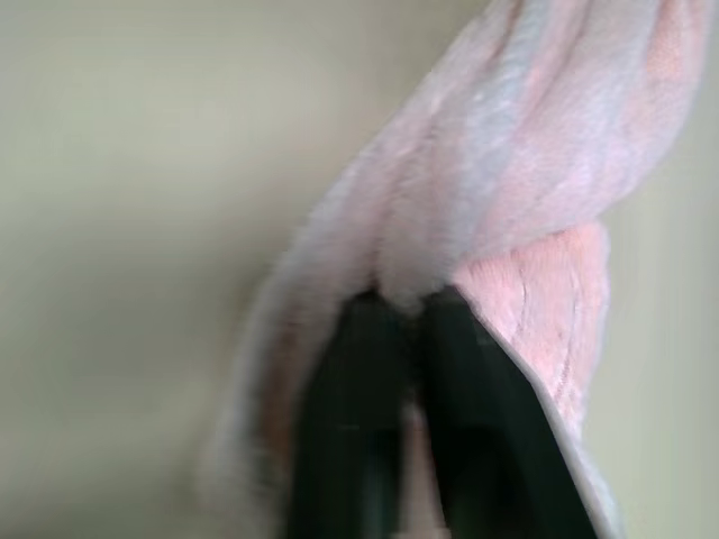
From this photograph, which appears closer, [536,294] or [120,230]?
[120,230]

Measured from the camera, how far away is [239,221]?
0.275 ft

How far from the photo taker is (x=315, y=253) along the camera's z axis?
8.6cm

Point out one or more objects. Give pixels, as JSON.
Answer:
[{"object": "pink cloth", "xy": [528, 190]}]

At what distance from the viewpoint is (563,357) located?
0.396ft

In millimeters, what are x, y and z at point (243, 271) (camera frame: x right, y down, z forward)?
(-21, 0, 83)

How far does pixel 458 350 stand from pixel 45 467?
65 millimetres

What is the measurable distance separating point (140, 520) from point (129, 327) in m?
0.03

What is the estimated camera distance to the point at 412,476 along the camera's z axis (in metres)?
0.07

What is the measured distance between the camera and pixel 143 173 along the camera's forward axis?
0.251 feet

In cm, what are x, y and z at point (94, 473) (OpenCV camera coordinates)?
(-4.1, 3.3, 7.0)

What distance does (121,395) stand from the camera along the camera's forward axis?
72 millimetres

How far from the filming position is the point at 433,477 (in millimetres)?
68

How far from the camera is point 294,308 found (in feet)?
0.27

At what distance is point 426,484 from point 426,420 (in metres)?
0.01

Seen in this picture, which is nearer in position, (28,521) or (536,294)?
(28,521)

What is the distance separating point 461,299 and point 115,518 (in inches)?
2.63
